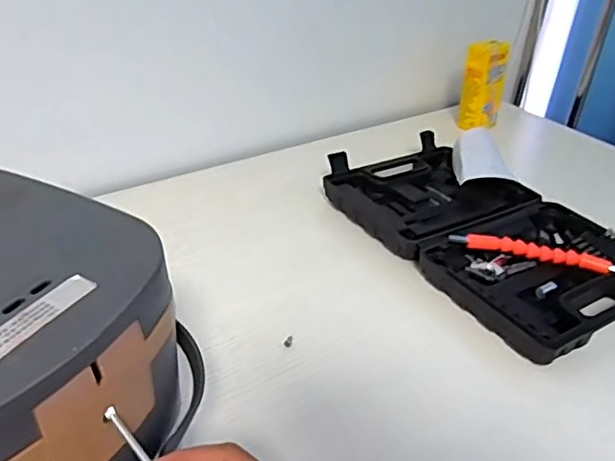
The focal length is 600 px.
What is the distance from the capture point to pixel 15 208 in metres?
0.343

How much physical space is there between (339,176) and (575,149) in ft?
1.797

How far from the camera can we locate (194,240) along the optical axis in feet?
2.157

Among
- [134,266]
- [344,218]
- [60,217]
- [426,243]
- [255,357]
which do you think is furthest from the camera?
[344,218]

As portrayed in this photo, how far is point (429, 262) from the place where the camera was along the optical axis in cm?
59.6

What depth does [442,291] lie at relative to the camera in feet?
1.959

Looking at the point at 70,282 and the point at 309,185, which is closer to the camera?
the point at 70,282

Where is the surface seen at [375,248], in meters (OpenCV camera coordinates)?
(0.075, 0.020, 0.663)

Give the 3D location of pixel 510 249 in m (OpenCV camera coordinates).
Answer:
(0.208, 0.020, 0.614)

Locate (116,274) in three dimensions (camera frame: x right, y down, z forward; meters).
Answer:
(-0.094, 0.021, 0.293)

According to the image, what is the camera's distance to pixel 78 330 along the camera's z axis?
0.263 m

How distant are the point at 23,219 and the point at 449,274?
1.266 ft

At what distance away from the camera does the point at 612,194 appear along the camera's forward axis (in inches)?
42.24

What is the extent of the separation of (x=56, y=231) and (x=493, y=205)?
0.534m

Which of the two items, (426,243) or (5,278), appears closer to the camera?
(5,278)

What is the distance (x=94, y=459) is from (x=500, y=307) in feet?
1.265

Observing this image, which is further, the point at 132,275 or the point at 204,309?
the point at 204,309

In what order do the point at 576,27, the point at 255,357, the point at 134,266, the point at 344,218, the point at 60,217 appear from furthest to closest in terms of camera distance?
the point at 576,27 → the point at 344,218 → the point at 255,357 → the point at 60,217 → the point at 134,266

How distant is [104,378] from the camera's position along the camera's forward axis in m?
0.274

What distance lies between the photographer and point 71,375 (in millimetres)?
254

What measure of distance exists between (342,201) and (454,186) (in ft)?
0.533

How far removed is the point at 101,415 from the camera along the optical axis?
10.97 inches

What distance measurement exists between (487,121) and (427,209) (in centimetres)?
34.3
